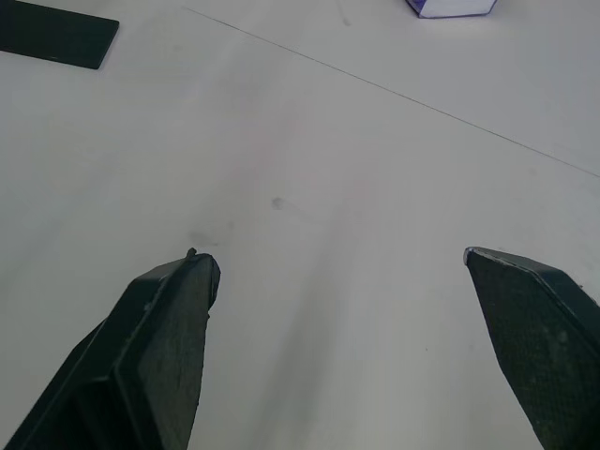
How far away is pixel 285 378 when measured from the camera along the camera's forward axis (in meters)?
0.177

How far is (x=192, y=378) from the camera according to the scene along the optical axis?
7.8 centimetres

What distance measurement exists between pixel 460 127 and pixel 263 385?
0.839ft

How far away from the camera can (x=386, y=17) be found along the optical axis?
1.222ft

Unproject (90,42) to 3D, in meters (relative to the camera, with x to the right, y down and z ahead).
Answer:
(-0.157, -0.133, 0.272)

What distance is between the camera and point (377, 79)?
318mm

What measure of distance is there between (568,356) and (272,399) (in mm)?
136

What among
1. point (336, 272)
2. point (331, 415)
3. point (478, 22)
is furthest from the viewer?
point (478, 22)

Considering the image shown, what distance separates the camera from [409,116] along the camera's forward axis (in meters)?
0.301

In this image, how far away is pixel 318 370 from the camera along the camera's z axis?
182 mm

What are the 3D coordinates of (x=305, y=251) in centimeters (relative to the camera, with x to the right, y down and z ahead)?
(0.3, 1.8, 21.6)

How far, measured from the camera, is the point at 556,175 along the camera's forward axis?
0.300 metres

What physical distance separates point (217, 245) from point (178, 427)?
0.143 meters

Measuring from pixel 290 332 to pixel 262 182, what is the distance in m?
0.096

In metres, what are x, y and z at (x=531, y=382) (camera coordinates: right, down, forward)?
(0.046, 0.032, 0.072)

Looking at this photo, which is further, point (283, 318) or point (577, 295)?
point (283, 318)

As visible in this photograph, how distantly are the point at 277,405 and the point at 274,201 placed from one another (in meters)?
0.115

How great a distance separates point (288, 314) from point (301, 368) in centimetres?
2.8

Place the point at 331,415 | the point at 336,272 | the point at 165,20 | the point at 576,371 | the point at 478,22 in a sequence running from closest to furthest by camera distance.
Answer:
the point at 576,371 → the point at 331,415 → the point at 336,272 → the point at 165,20 → the point at 478,22

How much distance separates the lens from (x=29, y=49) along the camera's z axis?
0.257 m

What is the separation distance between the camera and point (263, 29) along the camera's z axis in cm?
32.4

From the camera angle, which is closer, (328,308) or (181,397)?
(181,397)

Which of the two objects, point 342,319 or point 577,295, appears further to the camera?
point 342,319
